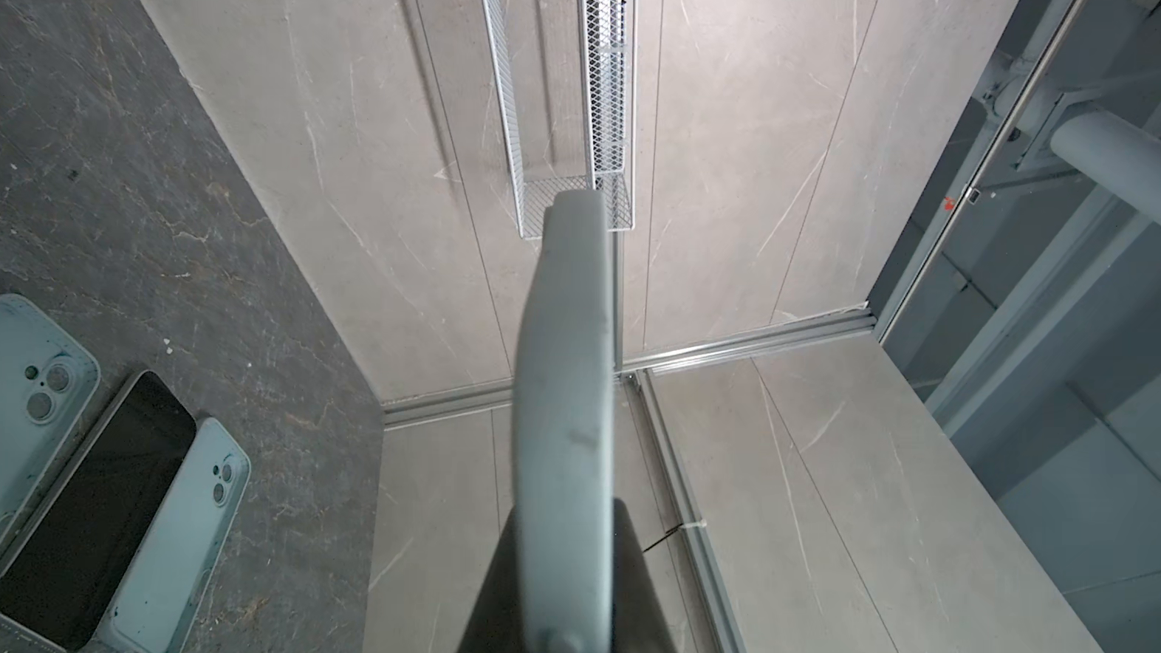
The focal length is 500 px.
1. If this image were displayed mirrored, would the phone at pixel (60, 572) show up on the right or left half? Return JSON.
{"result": "right"}
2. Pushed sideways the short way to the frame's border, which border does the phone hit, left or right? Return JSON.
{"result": "left"}
